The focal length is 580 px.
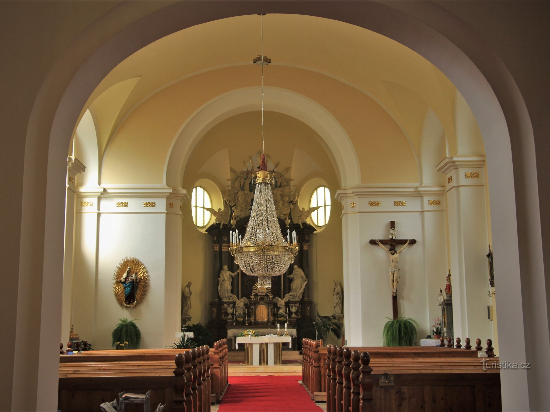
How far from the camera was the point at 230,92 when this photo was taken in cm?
1287

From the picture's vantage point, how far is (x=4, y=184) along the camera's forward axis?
3.51m

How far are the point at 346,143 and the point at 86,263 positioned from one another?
20.3 ft

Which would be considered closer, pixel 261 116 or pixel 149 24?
pixel 149 24

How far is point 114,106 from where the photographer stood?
12.0 m

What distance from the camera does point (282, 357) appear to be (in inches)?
575

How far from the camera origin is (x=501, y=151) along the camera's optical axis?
154 inches

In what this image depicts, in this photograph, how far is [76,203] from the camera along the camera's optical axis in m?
12.4

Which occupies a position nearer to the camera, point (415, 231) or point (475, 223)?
point (475, 223)

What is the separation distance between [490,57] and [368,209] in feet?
29.5

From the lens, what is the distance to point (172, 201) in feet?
42.3

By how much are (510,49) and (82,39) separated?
279 centimetres

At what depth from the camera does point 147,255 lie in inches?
486

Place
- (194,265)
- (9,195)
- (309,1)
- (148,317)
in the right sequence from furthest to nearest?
(194,265), (148,317), (309,1), (9,195)

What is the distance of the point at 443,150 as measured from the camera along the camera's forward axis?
12762 millimetres

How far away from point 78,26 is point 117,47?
0.34m

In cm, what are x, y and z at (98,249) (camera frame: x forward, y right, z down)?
(1238, -375, 94)

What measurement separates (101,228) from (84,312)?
5.86 ft

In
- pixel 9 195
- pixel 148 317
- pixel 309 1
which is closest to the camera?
pixel 9 195

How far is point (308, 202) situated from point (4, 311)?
1532cm

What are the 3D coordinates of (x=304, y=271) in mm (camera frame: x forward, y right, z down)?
(17369, 889, 1966)

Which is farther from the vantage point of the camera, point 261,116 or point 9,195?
point 261,116

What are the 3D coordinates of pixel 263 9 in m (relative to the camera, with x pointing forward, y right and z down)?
(4.29, -0.09, -1.46)
